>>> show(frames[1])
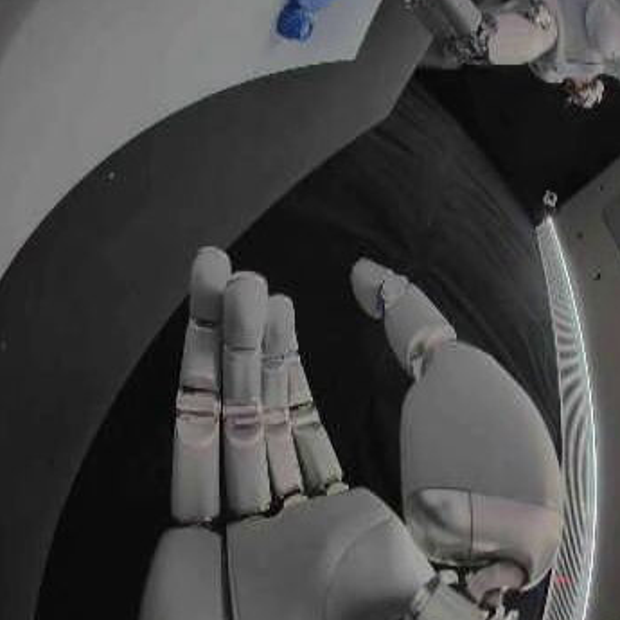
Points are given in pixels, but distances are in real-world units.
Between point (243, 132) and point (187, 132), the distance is 6.6cm.
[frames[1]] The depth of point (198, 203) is 19.7cm.
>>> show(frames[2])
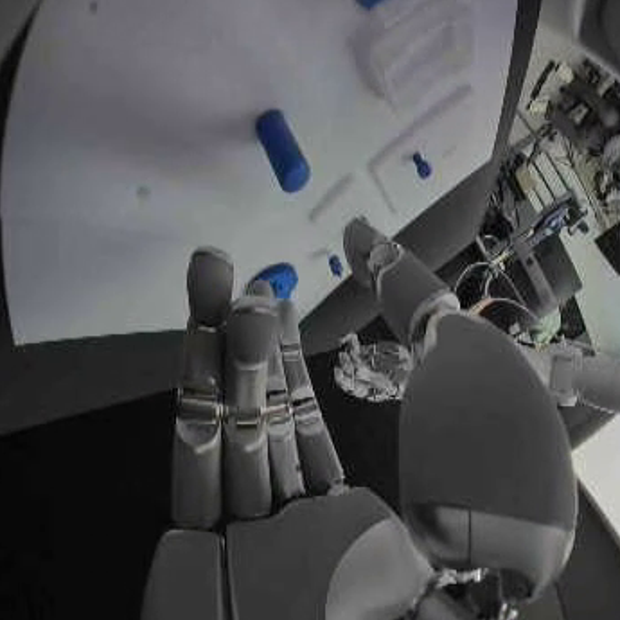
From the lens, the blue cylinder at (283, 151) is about 10.5cm away.
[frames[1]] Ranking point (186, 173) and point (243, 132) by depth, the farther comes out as point (243, 132).
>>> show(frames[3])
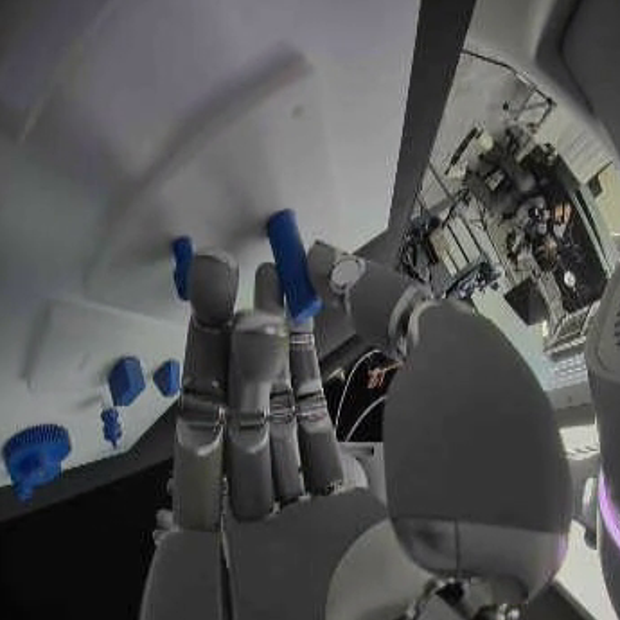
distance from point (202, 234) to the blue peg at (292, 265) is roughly 4.2cm
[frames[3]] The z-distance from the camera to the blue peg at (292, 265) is 10.9cm.
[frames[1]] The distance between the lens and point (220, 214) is 24.1cm.
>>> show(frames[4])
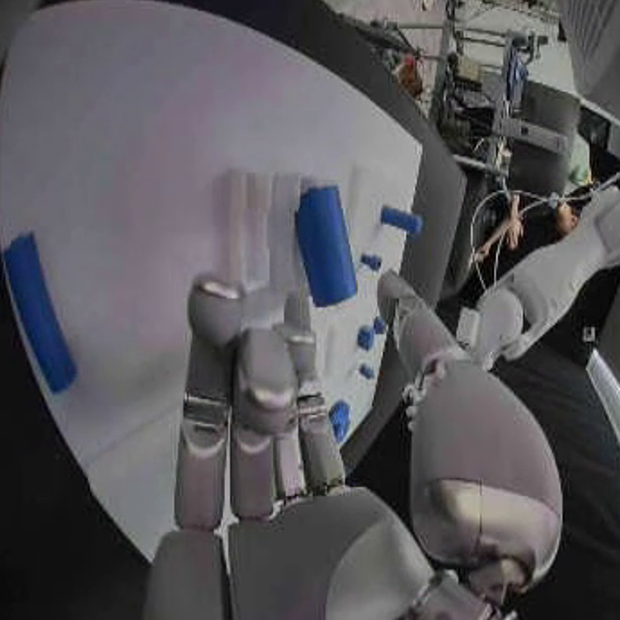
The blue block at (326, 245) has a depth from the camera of 14.5cm.
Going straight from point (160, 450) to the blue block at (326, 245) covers 14.4cm.
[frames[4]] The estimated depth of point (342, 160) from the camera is 17.8cm.
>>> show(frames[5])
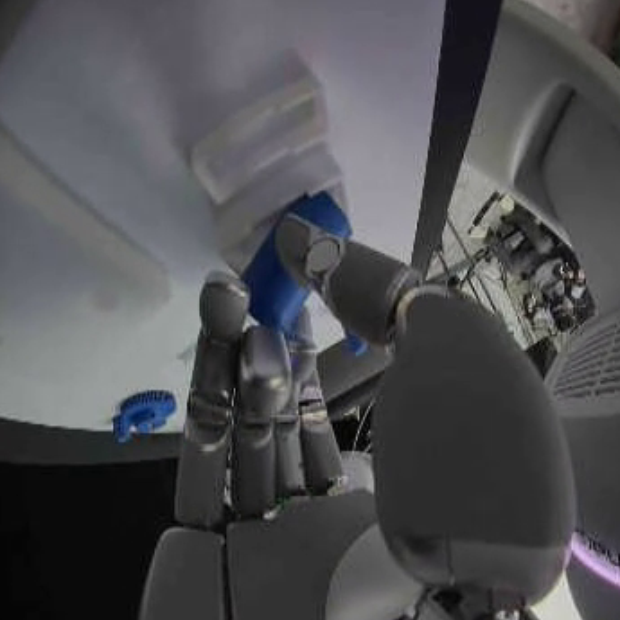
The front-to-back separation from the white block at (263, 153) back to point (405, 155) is 3.2cm.
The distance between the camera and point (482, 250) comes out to 216.1cm.
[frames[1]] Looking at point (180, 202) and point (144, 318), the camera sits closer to point (180, 202).
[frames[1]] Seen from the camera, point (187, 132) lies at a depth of 13.6cm.
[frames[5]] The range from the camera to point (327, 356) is 37.0cm.
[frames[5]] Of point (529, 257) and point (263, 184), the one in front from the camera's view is point (263, 184).
